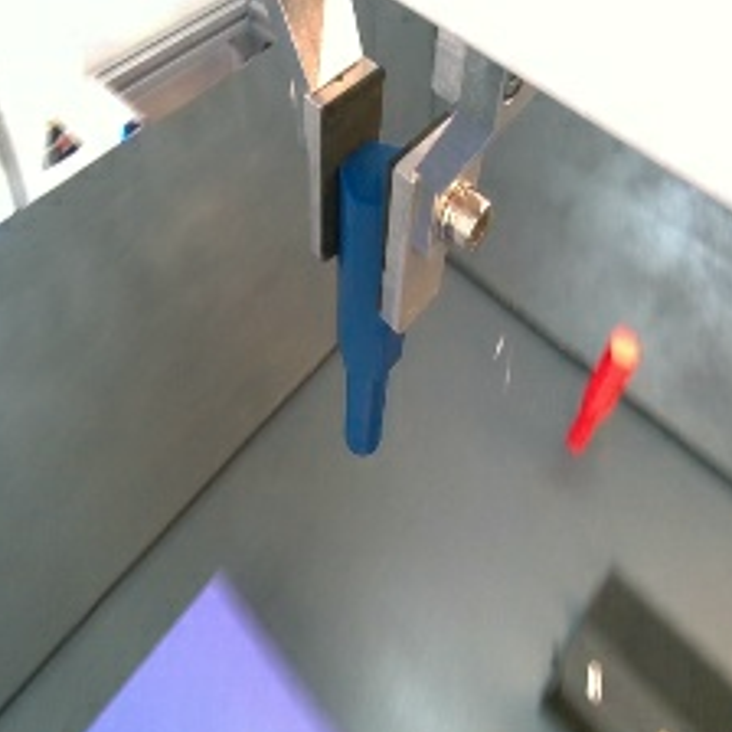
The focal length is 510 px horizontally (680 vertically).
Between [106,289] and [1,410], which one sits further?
[106,289]

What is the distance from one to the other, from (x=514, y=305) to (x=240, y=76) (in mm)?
314

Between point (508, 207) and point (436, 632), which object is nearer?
point (436, 632)

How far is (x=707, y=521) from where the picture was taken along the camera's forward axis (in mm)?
442

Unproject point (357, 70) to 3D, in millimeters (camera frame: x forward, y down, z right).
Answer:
(139, -60, -2)

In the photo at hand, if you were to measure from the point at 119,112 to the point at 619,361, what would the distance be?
1.939 feet

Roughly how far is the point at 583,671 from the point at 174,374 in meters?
0.351

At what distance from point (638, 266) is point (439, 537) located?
0.269m

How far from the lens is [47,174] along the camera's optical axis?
453 millimetres

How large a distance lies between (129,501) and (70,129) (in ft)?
0.890

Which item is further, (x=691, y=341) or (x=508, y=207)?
(x=508, y=207)

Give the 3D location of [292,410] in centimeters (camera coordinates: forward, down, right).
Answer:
(47.2, 3.1, -6.8)

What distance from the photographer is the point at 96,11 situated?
0.704 m

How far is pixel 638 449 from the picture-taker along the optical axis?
1.552 feet

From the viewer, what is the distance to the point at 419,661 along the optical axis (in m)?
0.376

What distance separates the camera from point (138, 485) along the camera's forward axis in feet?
1.282

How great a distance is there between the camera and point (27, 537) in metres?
0.345

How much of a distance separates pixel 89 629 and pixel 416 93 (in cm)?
49.1

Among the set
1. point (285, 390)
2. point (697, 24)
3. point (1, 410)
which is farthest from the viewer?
point (285, 390)

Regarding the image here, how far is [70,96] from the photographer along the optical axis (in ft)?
1.494

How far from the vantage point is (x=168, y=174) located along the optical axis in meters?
0.402

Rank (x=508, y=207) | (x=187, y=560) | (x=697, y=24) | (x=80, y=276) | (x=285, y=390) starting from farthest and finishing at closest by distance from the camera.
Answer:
(x=508, y=207)
(x=285, y=390)
(x=187, y=560)
(x=80, y=276)
(x=697, y=24)

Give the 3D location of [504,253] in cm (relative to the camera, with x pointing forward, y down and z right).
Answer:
(54.0, -8.8, 14.4)
